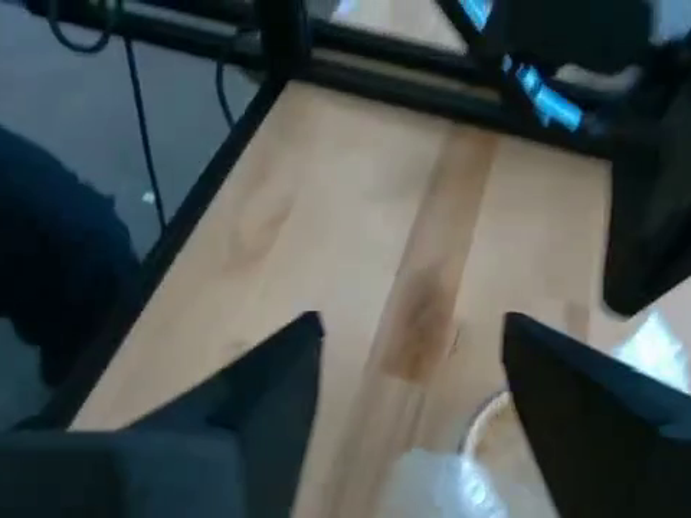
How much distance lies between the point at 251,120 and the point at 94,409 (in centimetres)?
22.3

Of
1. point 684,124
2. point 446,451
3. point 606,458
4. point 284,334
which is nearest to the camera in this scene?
point 606,458

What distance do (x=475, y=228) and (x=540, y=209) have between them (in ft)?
0.17

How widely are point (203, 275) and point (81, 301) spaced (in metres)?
0.07

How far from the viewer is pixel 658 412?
0.195 feet

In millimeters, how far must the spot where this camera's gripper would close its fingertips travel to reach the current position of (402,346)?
174

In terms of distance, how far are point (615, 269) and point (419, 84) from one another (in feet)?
0.84

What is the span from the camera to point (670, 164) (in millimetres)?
138

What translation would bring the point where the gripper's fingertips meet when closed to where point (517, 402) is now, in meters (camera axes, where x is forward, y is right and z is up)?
(-0.013, 0.017, -0.011)

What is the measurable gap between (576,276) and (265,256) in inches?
8.05

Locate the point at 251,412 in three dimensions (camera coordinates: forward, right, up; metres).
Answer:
(0.063, -0.012, -0.020)

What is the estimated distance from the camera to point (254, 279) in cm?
30.1

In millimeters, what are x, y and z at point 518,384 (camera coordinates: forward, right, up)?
(93, 36, -26)

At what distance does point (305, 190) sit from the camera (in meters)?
0.33

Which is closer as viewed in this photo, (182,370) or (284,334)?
(284,334)

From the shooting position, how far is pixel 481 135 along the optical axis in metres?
0.35

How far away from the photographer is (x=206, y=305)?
0.29m

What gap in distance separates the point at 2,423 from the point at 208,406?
270 millimetres

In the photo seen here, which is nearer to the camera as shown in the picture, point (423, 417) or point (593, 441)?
point (593, 441)

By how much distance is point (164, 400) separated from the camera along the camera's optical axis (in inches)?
10.58

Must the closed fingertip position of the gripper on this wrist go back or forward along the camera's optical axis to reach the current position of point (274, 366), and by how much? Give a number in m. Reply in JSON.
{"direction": "back", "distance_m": 0.031}

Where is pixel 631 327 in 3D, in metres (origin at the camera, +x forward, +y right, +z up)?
(0.278, 0.180, -0.043)

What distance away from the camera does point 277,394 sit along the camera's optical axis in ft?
0.24

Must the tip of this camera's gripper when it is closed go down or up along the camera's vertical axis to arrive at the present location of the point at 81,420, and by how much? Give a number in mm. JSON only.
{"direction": "down", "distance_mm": 70}

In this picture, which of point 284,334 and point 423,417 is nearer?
point 284,334

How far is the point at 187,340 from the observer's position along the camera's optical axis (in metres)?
0.28

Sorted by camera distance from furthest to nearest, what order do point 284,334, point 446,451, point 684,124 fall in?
1. point 446,451
2. point 684,124
3. point 284,334
